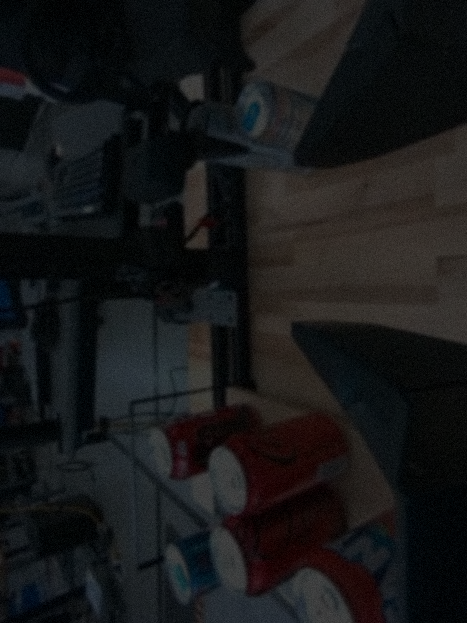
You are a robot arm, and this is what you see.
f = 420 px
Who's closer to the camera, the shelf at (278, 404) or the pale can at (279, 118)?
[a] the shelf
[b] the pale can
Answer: b
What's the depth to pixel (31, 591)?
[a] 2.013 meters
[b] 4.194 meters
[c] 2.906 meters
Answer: b
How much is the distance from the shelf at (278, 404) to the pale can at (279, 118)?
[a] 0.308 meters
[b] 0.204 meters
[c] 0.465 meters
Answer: a
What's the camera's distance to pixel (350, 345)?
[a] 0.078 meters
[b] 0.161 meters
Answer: a
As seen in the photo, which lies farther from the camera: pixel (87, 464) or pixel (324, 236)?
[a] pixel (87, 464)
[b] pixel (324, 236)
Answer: a
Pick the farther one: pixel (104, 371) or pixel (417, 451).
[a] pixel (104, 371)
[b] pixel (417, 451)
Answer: a
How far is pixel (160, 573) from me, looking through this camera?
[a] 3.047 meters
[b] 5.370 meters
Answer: a
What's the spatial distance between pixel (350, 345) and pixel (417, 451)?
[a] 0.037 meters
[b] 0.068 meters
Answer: a
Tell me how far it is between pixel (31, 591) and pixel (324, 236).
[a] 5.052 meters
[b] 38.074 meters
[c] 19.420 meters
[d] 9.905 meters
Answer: a
